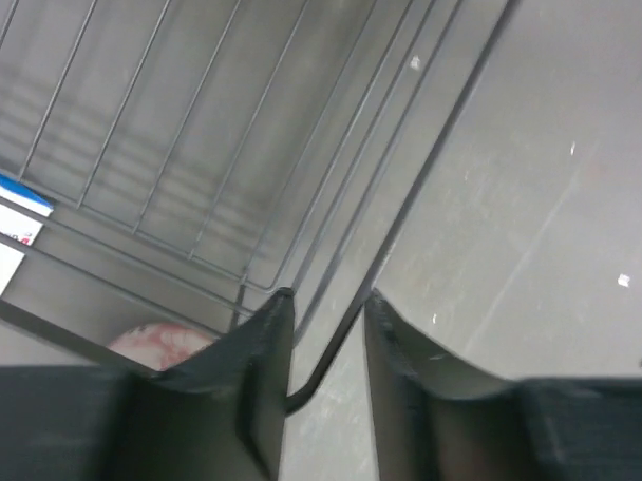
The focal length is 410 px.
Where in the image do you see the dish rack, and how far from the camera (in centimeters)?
[404, 217], 24.0 centimeters

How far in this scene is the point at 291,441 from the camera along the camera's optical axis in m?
0.25

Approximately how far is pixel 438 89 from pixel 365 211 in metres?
0.08

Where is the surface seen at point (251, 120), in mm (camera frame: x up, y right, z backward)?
(66, -38, -227)

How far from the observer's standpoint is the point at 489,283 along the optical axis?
0.25 meters

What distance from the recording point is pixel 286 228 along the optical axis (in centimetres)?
23.6

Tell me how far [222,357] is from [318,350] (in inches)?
6.59

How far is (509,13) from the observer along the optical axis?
0.23 meters

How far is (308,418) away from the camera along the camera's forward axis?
251 mm

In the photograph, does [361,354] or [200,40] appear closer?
[200,40]

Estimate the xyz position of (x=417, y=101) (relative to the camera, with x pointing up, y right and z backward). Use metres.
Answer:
(0.078, 0.054, -0.232)

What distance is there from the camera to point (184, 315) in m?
0.24

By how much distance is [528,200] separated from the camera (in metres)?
0.24

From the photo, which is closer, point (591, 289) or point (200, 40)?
point (200, 40)

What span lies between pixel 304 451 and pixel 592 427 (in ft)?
0.83

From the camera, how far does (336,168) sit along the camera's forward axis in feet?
0.77

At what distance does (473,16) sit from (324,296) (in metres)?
0.18
